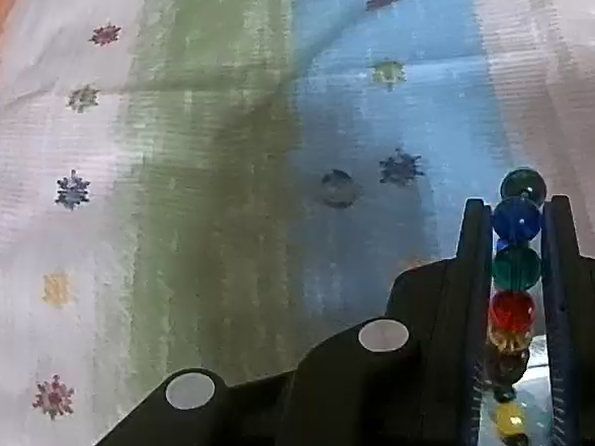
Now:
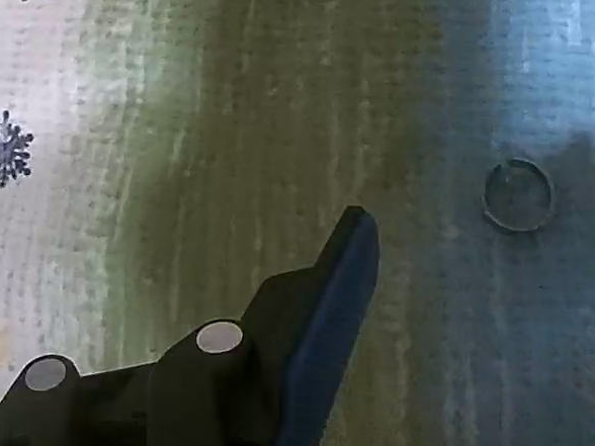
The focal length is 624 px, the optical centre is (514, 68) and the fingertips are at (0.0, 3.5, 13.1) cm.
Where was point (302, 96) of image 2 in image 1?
[234, 155]
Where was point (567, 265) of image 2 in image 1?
[365, 220]
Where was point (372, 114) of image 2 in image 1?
[269, 159]
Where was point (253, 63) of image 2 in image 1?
[209, 141]
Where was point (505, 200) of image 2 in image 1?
[332, 191]
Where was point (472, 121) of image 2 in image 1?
[316, 159]
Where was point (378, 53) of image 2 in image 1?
[270, 130]
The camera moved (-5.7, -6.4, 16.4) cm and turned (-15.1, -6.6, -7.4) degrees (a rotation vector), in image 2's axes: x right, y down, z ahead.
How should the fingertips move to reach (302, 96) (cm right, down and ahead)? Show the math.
In image 1: (234, 155)
Lens distortion: large, but it has little effect on this depth
Without the rotation = (234, 155) rotated by (15.1, 6.6, 7.4) degrees = (317, -41)
Shift in y = -41 - 96 = -137 px
Pixels from centre = -41 - 68 = -109 px
Depth = (focal length * move down - pixels from centre * move ahead) / shift = (624 * (-6.4) - (-109) * 16.4) / (-137) = (-3993.6 - (-1787.6)) / (-137) = -2206 / (-137) = 16.1 cm
Right of the camera: about -5.7 cm
Down from the camera: about 0.8 cm
From the fingertips = (right, down, depth) - fingertips = (-5.7, 0.8, 16.1) - (0.0, 3.5, 13.1) = (-5.7, -2.7, 3.0) cm
Between the fingers? no
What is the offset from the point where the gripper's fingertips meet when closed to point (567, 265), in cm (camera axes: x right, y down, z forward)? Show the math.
In image 1: (365, 220)
Lens distortion: small
Without the rotation = (365, 220) rotated by (15.1, 6.6, 7.4) degrees = (435, 37)
Shift in y = 37 - 265 = -228 px
Pixels from centre = 37 - 68 = -31 px
Depth = (focal length * move down - pixels from centre * move ahead) / shift = (624 * (-6.4) - (-31) * 16.4) / (-228) = (-3993.6 - (-508.4)) / (-228) = -3485.2 / (-228) = 15.3 cm
Right of the camera: about 1.3 cm
Down from the camera: about 5.0 cm
From the fingertips = (right, down, depth) - fingertips = (1.3, 5.0, 15.3) - (0.0, 3.5, 13.1) = (1.3, 1.5, 2.2) cm
Between the fingers? no
